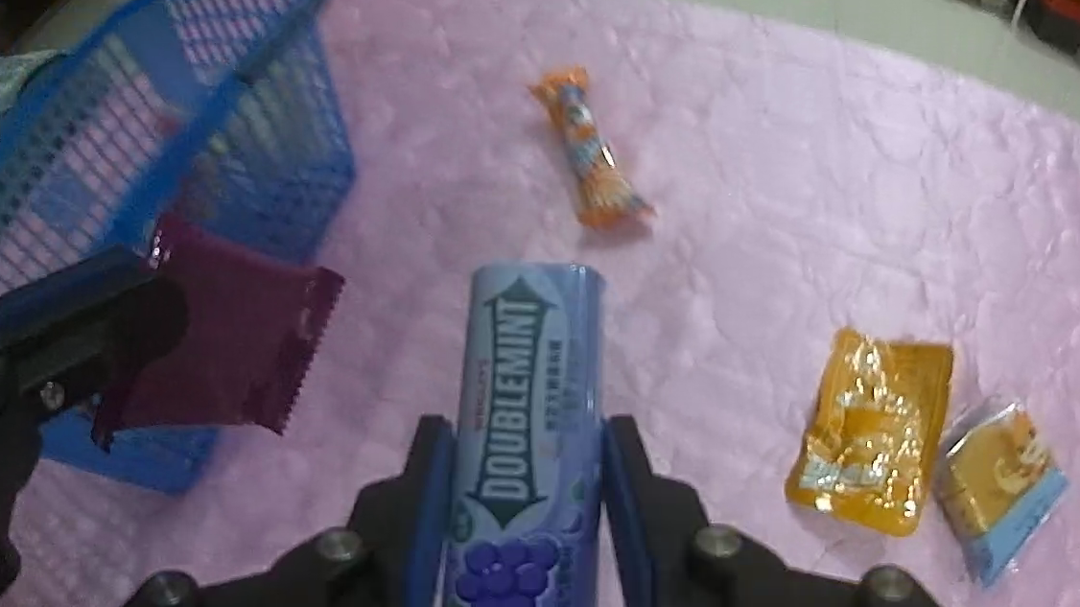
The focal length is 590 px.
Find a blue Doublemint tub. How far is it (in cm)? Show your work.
Pixel: (528, 455)
Edge pixels: (454, 454), (601, 461)
Span in pixels = √((601 − 454)² + (461 − 454)²) = 147 px
Physical span ≈ 2.7 cm
Depth = focal length × physical span ÷ span in pixels = 590 × 2.7 ÷ 147 = 10.8 cm
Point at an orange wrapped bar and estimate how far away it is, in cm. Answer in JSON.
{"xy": [591, 152], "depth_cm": 27.8}
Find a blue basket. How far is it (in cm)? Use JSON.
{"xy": [217, 13], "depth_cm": 26.8}
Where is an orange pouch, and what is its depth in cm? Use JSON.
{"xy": [869, 435], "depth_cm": 20.4}
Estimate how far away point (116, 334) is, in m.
0.09
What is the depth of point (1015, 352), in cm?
21.8
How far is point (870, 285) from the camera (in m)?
0.25
